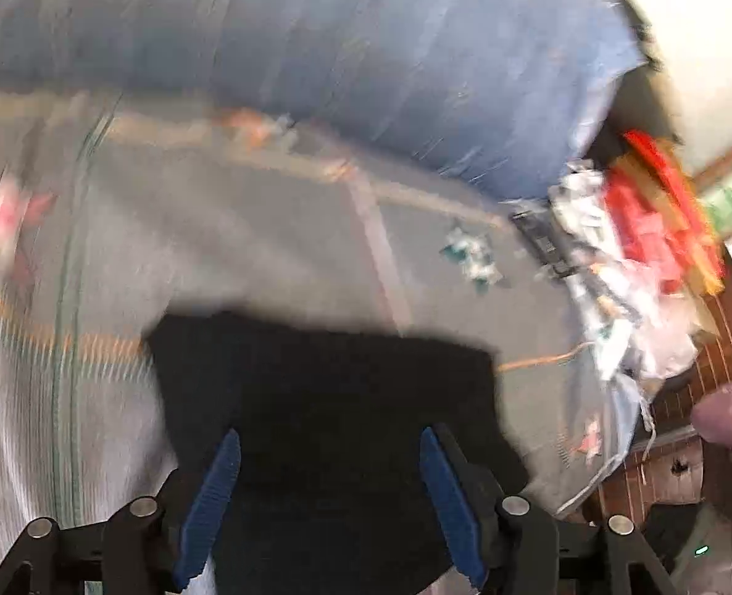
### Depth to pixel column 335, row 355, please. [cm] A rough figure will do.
It's 25 cm away.

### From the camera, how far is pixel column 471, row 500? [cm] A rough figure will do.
Around 8 cm.

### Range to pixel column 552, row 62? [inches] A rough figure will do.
Approximately 17 in.

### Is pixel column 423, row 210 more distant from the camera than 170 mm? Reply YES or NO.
YES

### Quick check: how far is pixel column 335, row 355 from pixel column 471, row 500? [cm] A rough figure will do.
My estimate is 17 cm.

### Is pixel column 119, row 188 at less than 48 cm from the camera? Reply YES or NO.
YES

